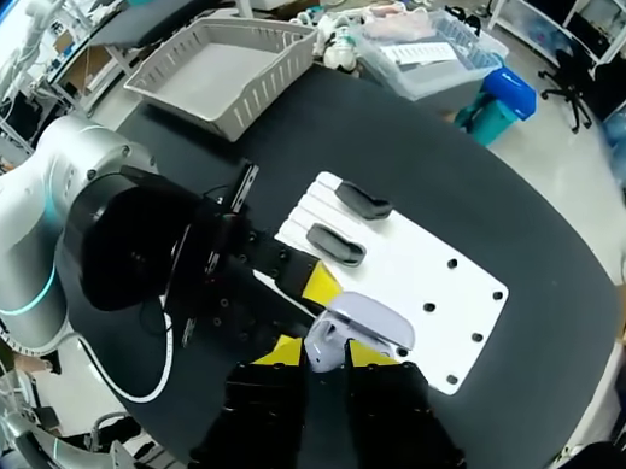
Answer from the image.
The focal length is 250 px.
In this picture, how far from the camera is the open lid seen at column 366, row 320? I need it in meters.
That's 0.110 m.

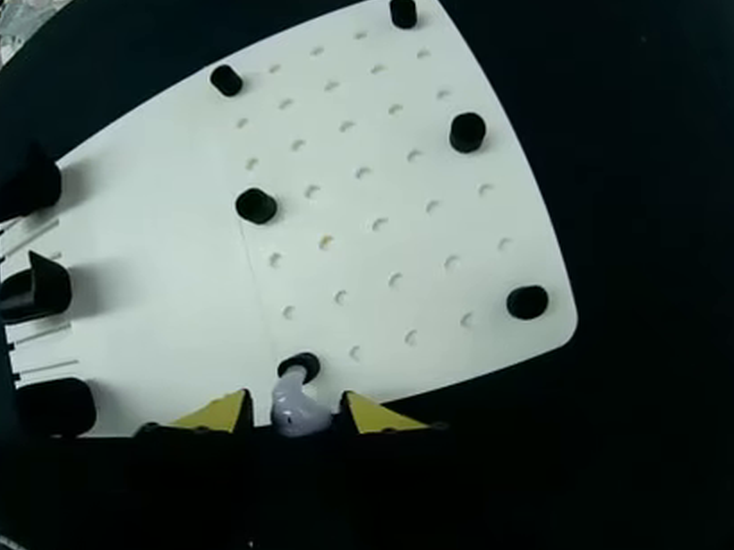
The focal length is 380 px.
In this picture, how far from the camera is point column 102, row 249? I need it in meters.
That's 0.148 m.

